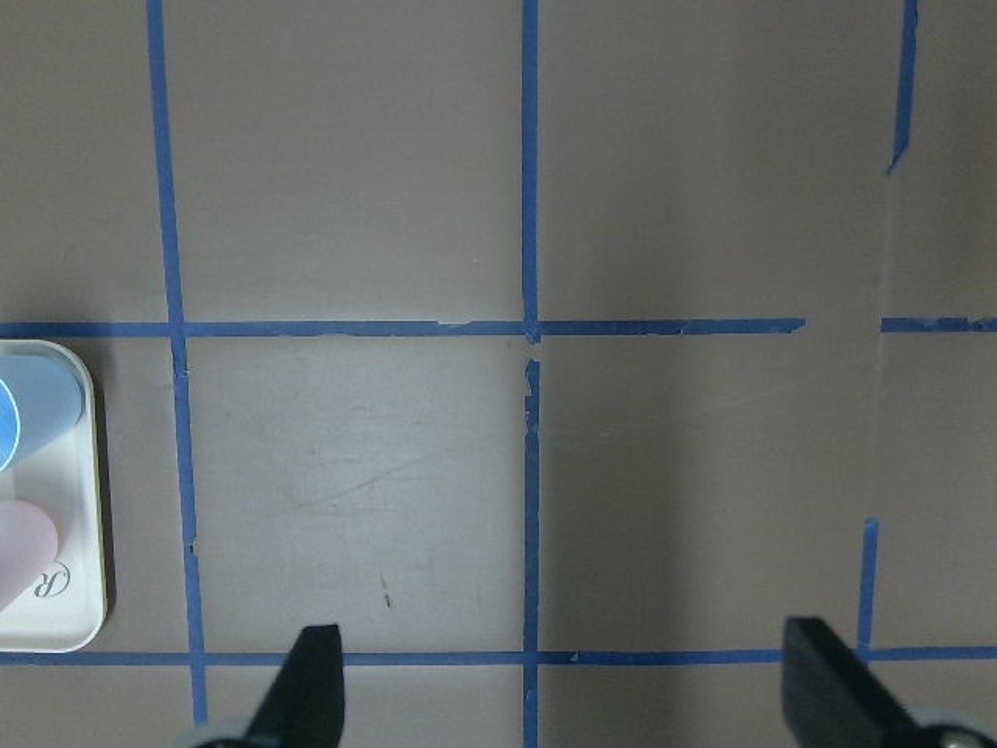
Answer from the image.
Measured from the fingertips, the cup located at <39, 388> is 41.7 cm away.
